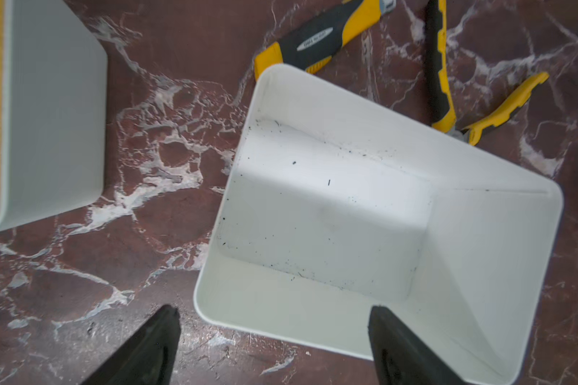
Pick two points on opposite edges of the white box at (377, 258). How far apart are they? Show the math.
Actual size ≈ 12.8 cm
Edges: (349, 354), (419, 123)
Apparent size = √((419 − 349)² + (354 − 123)²) = 241 px
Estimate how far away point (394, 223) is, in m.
0.244
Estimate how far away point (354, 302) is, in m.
0.211
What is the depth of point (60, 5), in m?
0.137
